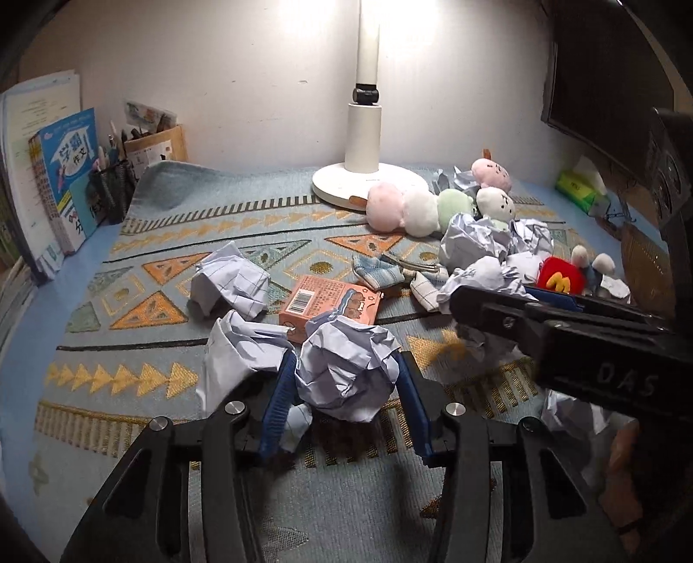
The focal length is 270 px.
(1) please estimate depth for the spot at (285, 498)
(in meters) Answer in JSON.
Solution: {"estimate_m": 0.097}
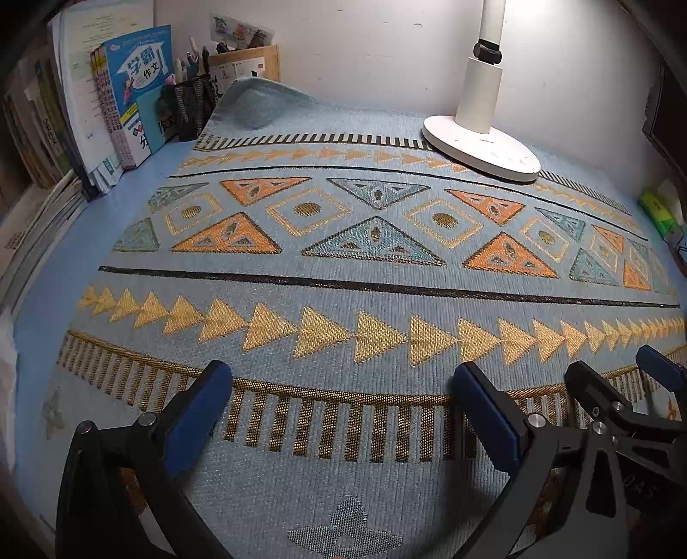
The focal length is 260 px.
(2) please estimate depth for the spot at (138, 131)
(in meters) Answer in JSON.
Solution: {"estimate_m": 0.239}
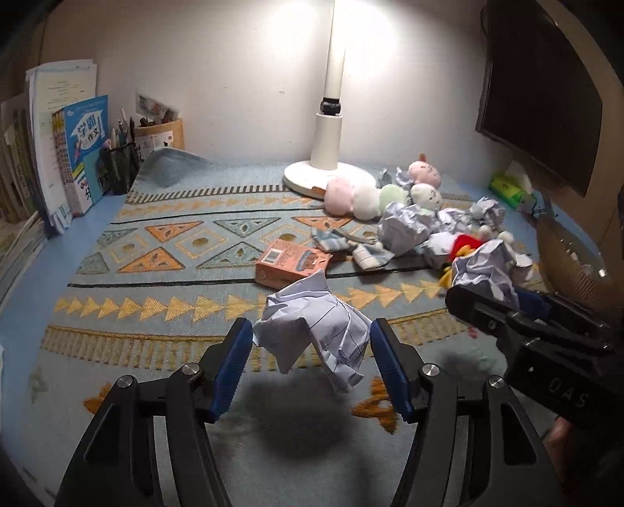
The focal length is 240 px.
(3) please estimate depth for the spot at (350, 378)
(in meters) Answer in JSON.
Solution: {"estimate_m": 0.105}
